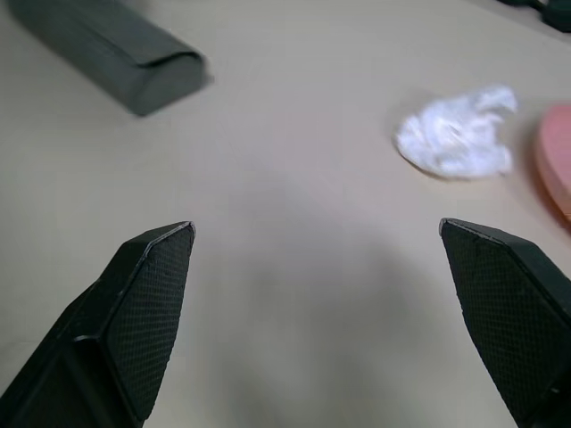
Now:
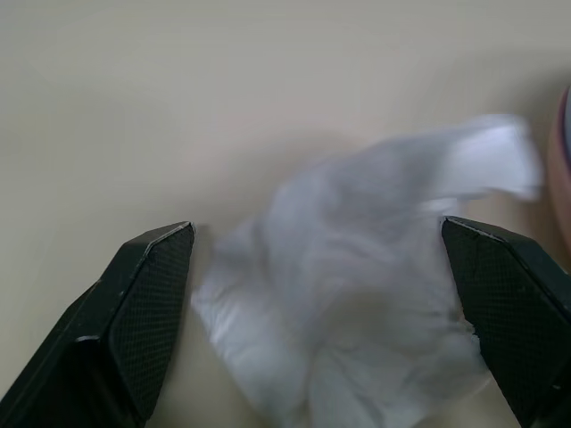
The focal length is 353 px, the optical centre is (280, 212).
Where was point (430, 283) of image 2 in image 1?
[464, 147]
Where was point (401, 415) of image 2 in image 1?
[445, 177]
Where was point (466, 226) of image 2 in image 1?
on the gripper
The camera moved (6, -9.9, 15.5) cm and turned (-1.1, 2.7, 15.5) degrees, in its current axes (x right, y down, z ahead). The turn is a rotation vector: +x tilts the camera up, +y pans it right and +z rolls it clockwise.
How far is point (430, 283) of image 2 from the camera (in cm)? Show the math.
In image 1: (464, 147)
Lens distortion: small
Corrected for the turn = (464, 147) rotated by (1.1, -2.7, -15.5) degrees = (420, 98)
Parallax in y = 98 - 283 = -185 px
Pixels from centre = 98 - 212 = -114 px
Depth = (focal length * move down - pixels from centre * move ahead) / parallax = (353 * (-9.9) - (-114) * 15.5) / (-185) = (-3494.7 - (-1767)) / (-185) = -1727.7 / (-185) = 9.3 cm
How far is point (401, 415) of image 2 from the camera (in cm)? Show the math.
In image 1: (445, 177)
Lens distortion: small
Corrected for the turn = (445, 177) rotated by (1.1, -2.7, -15.5) degrees = (410, 131)
Parallax in y = 131 - 415 = -284 px
Pixels from centre = 131 - 212 = -81 px
Depth = (focal length * move down - pixels from centre * move ahead) / parallax = (353 * (-9.9) - (-81) * 15.5) / (-284) = (-3494.7 - (-1255.5)) / (-284) = -2239.2 / (-284) = 7.9 cm
